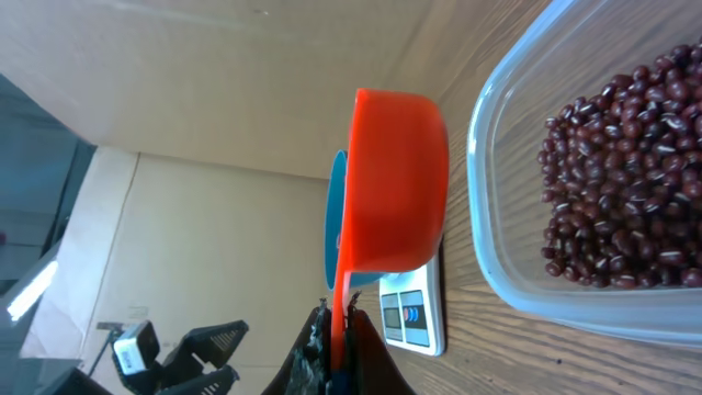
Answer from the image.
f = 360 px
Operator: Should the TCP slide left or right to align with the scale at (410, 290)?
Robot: right
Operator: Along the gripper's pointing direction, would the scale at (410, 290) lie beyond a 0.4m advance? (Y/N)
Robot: N.
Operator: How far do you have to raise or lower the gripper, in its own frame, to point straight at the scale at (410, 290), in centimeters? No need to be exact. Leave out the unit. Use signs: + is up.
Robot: -19
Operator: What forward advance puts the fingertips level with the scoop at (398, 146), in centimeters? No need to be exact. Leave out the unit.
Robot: 2
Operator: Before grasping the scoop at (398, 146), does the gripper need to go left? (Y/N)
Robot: N.
